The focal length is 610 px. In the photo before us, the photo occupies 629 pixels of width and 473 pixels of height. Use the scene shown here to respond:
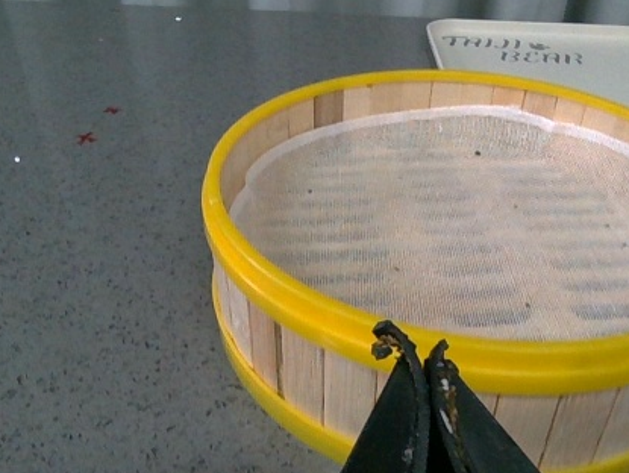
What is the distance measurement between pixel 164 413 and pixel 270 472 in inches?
1.89

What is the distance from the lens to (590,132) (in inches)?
12.44

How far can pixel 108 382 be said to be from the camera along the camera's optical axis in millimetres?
238

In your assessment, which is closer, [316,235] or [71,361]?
[71,361]

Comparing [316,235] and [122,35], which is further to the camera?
[122,35]

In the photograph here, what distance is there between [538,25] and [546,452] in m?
0.57

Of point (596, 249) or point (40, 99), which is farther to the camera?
point (40, 99)

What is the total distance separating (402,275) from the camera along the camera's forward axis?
0.25 meters

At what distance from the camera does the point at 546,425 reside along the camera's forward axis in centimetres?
17.2

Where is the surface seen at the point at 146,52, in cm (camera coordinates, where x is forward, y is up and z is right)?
(58.3, 17.3, -15.7)

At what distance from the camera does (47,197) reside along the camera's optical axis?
0.36 m

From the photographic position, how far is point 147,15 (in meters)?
0.70

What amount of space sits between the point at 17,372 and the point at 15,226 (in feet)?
0.37

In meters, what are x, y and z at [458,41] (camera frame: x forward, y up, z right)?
(0.622, 0.202, 0.150)

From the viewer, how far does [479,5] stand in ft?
2.29

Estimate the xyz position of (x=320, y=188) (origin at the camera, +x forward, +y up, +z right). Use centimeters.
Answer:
(30.6, 2.4, 0.4)

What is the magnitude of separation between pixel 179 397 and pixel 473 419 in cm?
17.2

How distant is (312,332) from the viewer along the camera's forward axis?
0.587 ft

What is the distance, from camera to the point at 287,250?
26.0cm

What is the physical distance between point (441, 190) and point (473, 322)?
102 mm

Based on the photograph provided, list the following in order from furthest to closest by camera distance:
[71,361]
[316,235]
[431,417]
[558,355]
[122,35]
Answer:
[122,35], [316,235], [71,361], [558,355], [431,417]

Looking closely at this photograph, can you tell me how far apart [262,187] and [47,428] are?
13.3 cm

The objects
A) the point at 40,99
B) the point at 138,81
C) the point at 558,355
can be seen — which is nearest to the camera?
the point at 558,355
